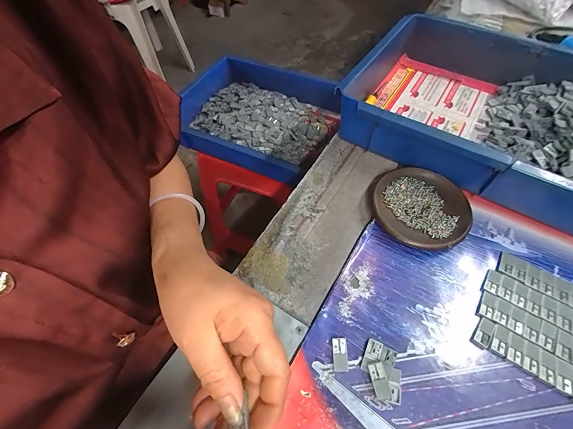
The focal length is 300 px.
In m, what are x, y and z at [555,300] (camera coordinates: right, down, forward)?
(0.272, 0.087, 0.299)

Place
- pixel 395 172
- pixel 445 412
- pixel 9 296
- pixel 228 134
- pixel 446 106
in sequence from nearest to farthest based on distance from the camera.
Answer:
pixel 9 296 < pixel 445 412 < pixel 395 172 < pixel 446 106 < pixel 228 134

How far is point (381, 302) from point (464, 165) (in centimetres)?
18.3

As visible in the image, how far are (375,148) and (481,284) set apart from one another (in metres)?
0.205

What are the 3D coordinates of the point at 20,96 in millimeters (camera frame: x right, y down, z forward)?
(-148, -66, 164)

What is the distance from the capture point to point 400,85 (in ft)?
1.663

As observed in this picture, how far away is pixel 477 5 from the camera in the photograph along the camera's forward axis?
65.2 cm

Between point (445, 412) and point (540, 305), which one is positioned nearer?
point (445, 412)

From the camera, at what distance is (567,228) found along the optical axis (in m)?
0.337

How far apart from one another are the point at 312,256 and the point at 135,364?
0.206 meters

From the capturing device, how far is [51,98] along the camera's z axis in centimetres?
17.9

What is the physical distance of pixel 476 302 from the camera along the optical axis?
11.94 inches

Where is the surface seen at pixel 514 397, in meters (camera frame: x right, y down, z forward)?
(0.199, 0.160, 0.258)

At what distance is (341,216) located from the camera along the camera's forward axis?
362mm

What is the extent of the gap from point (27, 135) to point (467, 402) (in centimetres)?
38.4

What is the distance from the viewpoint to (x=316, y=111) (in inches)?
28.60

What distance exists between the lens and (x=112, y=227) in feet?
0.715

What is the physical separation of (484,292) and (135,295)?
1.089 ft

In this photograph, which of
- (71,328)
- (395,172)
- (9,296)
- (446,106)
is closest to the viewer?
(9,296)

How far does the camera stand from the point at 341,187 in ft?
1.278

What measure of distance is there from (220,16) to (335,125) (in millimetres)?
2063

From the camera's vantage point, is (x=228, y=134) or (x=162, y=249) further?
(x=228, y=134)

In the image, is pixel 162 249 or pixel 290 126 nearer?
pixel 162 249
